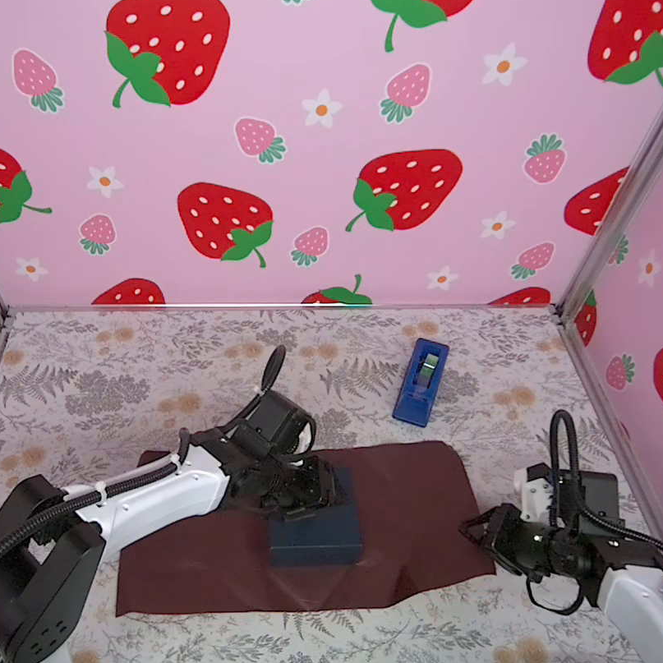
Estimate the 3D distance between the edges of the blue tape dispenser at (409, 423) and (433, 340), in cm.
16.5
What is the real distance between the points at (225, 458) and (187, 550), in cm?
33.2
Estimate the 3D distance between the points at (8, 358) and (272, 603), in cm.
68.2
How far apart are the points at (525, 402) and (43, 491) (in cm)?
90.1
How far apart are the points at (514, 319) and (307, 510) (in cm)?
71.7
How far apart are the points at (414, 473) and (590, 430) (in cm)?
35.8
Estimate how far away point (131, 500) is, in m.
0.53
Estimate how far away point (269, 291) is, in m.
1.25
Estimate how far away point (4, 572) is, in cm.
48.5
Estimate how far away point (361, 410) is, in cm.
108.6
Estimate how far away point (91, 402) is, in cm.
109.6
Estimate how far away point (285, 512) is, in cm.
78.2
